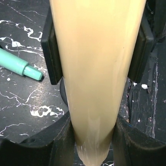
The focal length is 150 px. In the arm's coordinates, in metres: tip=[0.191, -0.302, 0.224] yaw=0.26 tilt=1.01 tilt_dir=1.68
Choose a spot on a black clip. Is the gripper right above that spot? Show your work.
Black clip: pixel (50, 50)
Spot straight below the gripper: (73, 112)
Error right in the picture ≈ -0.038 m
Error up in the picture ≈ 0.028 m
Picture right, in the arm's axes = (cos(yaw), sin(yaw)) = (cos(0.26), sin(0.26)) = (0.966, 0.257)
Picture up, in the arm's axes = (-sin(yaw), cos(yaw)) = (-0.257, 0.966)
Move = error right · picture right + error up · picture up = -0.038 · (0.966, 0.257) + 0.028 · (-0.257, 0.966) = (-0.044, 0.017) m
New position = tip + move = (0.191, -0.302) + (-0.044, 0.017) = (0.147, -0.285) m
Distance to move = √((-0.044)² + 0.017²) = 0.047 m
Lined up (within 0.02 m)? 0.047 ≥ 0.02, so no
